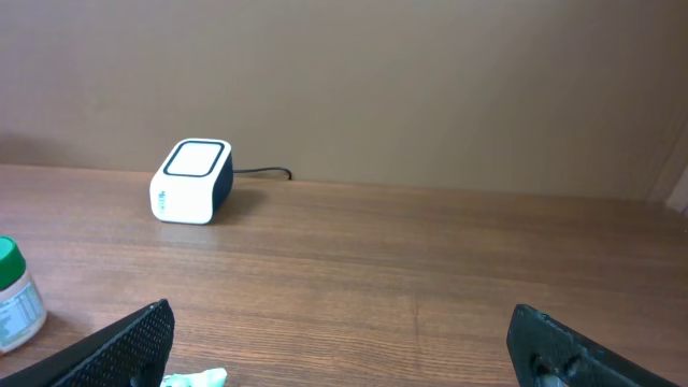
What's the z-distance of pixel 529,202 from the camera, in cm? About 60 cm.
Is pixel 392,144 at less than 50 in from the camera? Yes.
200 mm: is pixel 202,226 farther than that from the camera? Yes.
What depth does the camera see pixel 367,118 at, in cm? About 60 cm.
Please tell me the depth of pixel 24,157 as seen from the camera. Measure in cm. About 66 cm.
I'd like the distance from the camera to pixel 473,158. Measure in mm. About 616 mm.
